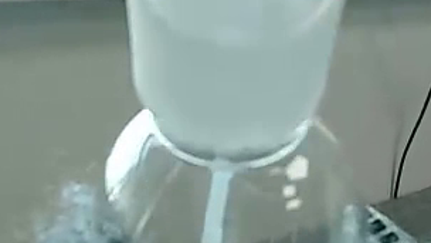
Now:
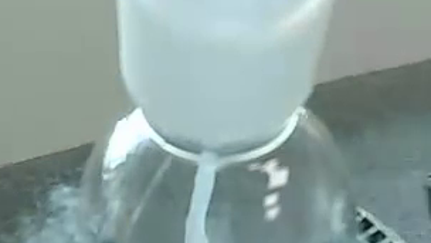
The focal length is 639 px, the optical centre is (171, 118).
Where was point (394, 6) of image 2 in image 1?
hidden
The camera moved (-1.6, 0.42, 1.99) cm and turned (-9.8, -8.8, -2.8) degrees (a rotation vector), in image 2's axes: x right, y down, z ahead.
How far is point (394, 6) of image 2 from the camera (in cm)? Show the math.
In image 1: hidden, so can't triangulate
Estimated depth ≈ 58.8 cm
